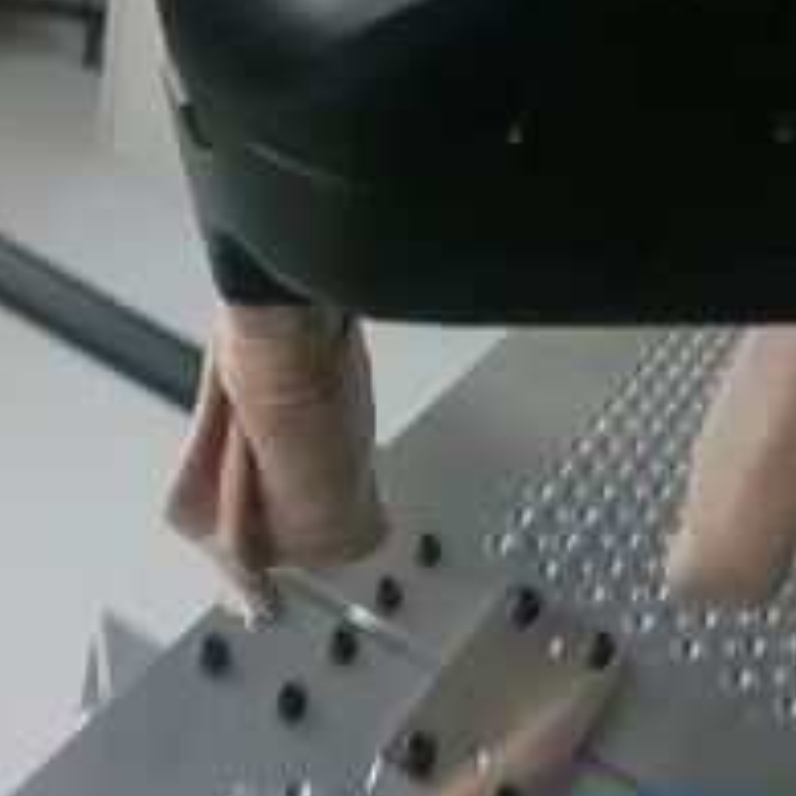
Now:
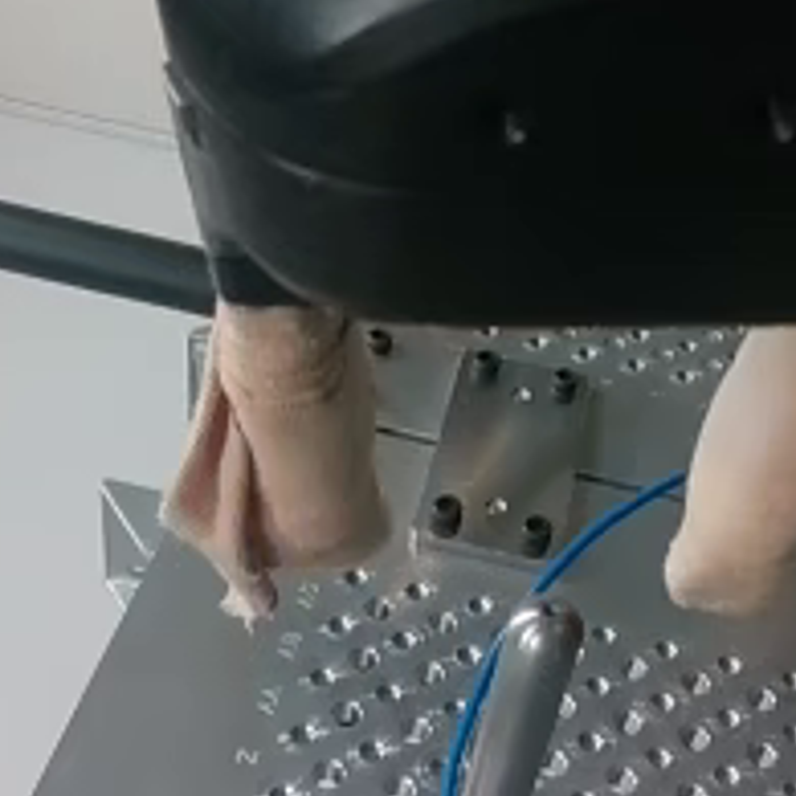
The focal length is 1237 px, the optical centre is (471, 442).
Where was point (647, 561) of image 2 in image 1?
out of view
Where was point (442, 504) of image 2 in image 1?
[419, 742]
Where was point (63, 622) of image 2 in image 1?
hidden
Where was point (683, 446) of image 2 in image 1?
[709, 756]
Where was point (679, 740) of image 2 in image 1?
out of view
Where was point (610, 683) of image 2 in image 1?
out of view
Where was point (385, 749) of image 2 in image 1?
out of view
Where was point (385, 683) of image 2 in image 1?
out of view
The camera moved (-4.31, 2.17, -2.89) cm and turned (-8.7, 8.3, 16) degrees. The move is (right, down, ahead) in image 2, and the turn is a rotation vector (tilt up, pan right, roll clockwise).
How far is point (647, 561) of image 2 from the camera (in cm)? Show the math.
In image 1: out of view, so can't triangulate
Estimated depth ≈ 41.6 cm
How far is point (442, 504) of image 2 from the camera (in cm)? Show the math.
In image 1: (419, 742)
Lens distortion: small
With the camera's turn undone = (419, 742) rotated by (8.7, -8.3, -16) degrees = (301, 581)
Shift in x = 301 - 442 = -141 px
Pixels from centre = 301 - 471 = -170 px
Depth = (focal length × move right - pixels from centre × move ahead) / shift = (1237 × (-4.31) - (-170) × (-2.89)) / (-141) = (-5331.47 - 491.3) / (-141) = -5822.77 / (-141) = 41.3 cm
